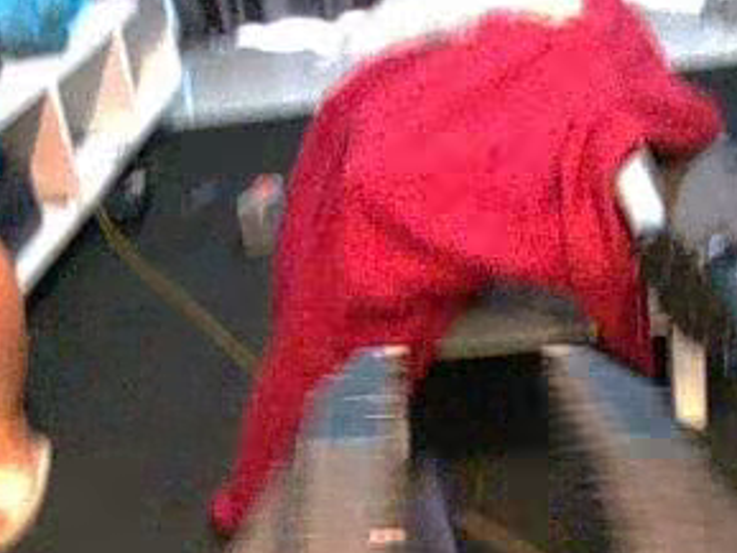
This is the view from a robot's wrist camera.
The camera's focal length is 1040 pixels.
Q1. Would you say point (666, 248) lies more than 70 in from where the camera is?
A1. nope

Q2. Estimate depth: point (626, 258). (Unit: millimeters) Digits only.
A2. 1150

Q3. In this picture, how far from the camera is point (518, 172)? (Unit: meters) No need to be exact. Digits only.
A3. 1.23

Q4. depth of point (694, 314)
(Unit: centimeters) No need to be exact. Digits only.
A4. 109

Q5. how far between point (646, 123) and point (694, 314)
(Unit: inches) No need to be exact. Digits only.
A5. 11

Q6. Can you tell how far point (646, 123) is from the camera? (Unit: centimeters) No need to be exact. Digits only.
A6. 126

